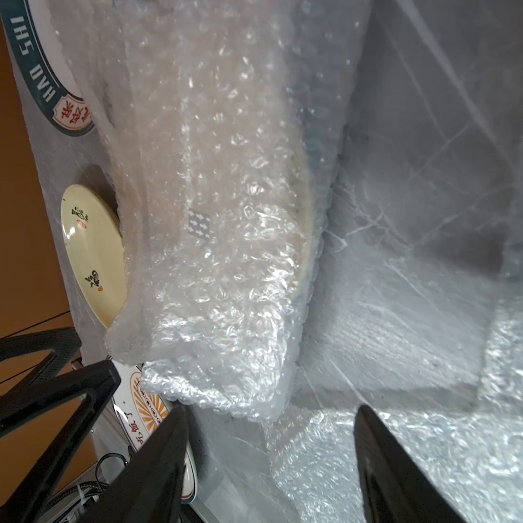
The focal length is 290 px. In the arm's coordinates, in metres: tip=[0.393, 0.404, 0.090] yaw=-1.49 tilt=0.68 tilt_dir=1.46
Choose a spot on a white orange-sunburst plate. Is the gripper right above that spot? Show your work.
White orange-sunburst plate: at (141, 409)
Spot straight below the gripper: (363, 321)
Offset right in the image: about -0.268 m
Offset up in the image: about -0.219 m
Image right, in the arm's axes = (cos(yaw), sin(yaw)) = (cos(-1.49), sin(-1.49)) = (0.081, -0.997)
Image up, in the arm's axes = (-sin(yaw), cos(yaw)) = (0.997, 0.081)
Move = offset right * image right + offset up * image up = -0.268 * (0.081, -0.997) + (-0.219) * (0.997, 0.081) = (-0.240, 0.249) m
Goal = tip + move = (0.393, 0.404) + (-0.240, 0.249) = (0.153, 0.653) m
Distance to move = sqrt((-0.240)^2 + 0.249^2) = 0.346 m
Lined up (within 0.02 m)? 0.346 >= 0.02, so no
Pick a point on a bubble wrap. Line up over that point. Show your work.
Bubble wrap: at (217, 86)
Spot straight below the gripper: (363, 321)
Offset right in the image: about -0.054 m
Offset up in the image: about 0.100 m
Image right, in the arm's axes = (cos(yaw), sin(yaw)) = (cos(-1.49), sin(-1.49)) = (0.081, -0.997)
Image up, in the arm's axes = (-sin(yaw), cos(yaw)) = (0.997, 0.081)
Move = offset right * image right + offset up * image up = -0.054 * (0.081, -0.997) + 0.100 * (0.997, 0.081) = (0.095, 0.062) m
Goal = tip + move = (0.393, 0.404) + (0.095, 0.062) = (0.488, 0.466) m
Distance to move = sqrt(0.095^2 + 0.062^2) = 0.113 m
Lined up already (within 0.02 m)? 0.113 >= 0.02, so no
